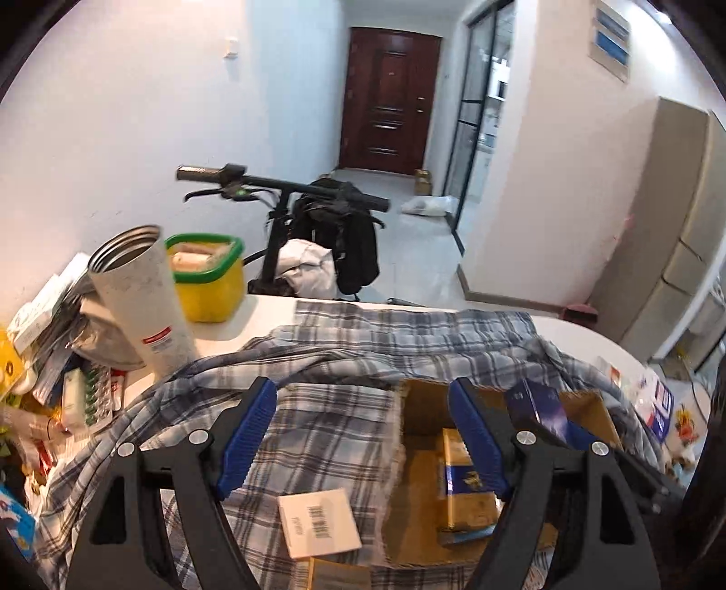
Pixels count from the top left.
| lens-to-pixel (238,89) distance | 32.4 inches |
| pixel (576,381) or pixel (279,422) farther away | pixel (576,381) |
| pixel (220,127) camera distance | 32.0 inches |
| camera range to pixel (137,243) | 8.0 inches |
